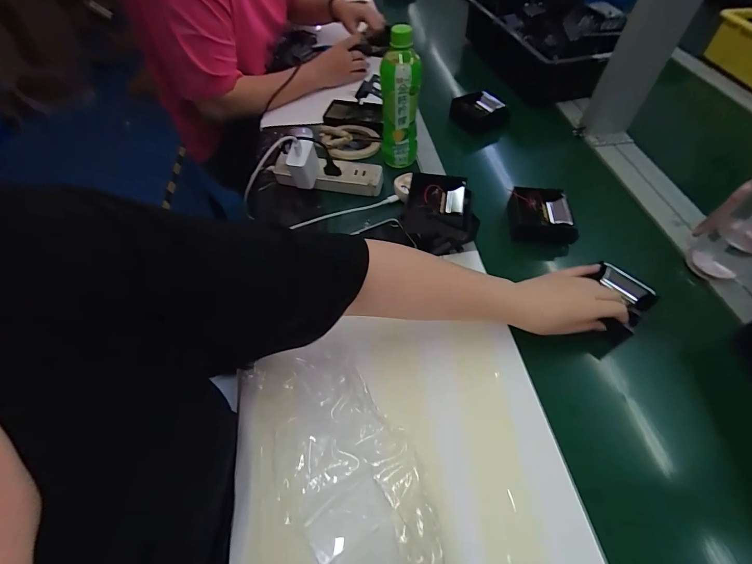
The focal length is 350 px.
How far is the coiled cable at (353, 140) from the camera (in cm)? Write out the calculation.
Opposite edges: (320, 141), (380, 141)
Real span ≈ 11.8 cm
Span in the image = 380 − 320 = 60 px
Distance from the camera = focal length × real span / span in the image = 350 × 11.8 / 60 = 68.8 cm
